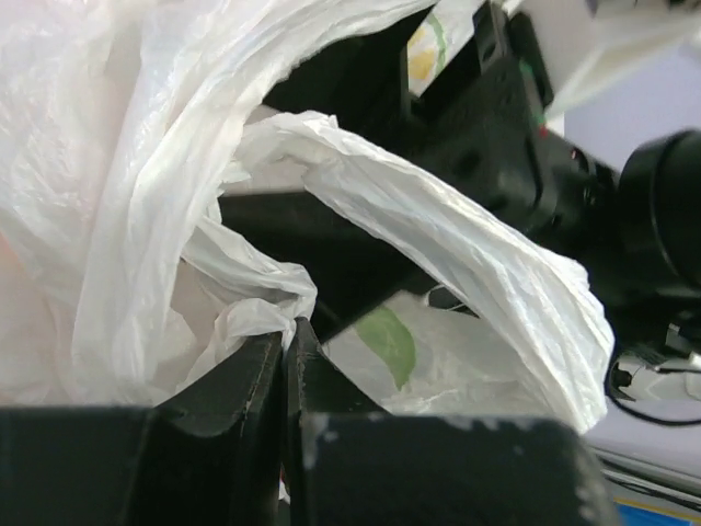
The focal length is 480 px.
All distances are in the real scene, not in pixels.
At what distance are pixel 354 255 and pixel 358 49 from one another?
0.333 feet

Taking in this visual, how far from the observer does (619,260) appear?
194 millimetres

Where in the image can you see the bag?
(116,164)

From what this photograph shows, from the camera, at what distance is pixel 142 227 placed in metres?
0.129

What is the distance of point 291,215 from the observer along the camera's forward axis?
0.148 m

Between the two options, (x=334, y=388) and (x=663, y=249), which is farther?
(x=663, y=249)

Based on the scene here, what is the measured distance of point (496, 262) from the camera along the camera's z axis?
0.416 ft

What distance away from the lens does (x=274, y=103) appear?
22.9 cm

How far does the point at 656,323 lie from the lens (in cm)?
22.3

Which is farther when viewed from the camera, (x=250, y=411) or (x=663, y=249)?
(x=663, y=249)

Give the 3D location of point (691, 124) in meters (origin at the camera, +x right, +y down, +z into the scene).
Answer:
(0.447, -0.182, 0.667)

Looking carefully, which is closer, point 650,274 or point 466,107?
point 466,107

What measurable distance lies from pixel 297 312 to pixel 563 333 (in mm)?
75

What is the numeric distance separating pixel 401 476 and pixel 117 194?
4.87 inches

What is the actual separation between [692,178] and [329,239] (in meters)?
0.120

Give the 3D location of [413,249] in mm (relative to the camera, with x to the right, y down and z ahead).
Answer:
(17, -4, 132)

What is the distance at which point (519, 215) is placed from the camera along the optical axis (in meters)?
0.139

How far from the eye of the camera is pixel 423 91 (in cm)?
20.2
